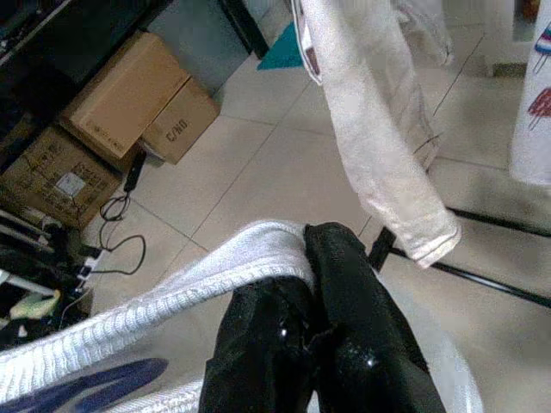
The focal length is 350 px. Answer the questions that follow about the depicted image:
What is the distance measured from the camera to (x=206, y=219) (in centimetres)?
116.6

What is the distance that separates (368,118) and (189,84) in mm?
1206

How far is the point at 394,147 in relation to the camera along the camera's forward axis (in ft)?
0.96

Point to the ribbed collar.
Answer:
(216,275)

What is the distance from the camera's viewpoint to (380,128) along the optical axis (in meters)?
0.28

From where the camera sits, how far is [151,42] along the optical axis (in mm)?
1214

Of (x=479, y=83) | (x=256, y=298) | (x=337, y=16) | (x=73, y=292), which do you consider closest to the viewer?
(x=256, y=298)

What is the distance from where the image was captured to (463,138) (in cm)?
89.0

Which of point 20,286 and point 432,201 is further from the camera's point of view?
point 20,286

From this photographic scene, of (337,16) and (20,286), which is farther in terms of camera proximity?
(20,286)

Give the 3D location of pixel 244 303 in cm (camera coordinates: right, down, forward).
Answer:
(-0.6, 1.8, 6.2)

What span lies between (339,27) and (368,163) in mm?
112

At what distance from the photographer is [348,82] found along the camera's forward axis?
0.864ft

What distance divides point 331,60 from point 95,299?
1.30 m

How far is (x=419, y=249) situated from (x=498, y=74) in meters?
0.82

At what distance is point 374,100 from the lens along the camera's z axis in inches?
10.74

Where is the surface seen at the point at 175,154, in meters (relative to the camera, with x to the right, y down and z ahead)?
(-0.411, -0.204, 1.398)

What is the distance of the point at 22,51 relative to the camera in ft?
3.32
